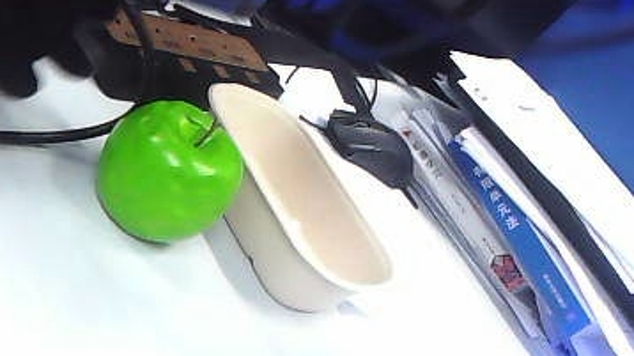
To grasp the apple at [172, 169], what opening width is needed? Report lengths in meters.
Probably around 0.080 meters.
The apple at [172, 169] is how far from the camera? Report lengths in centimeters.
43.7 centimeters or so.
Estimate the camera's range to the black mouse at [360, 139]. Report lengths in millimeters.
About 771 millimeters.
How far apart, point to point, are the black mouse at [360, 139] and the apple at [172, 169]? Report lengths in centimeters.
About 36.5 centimeters, straight-line.
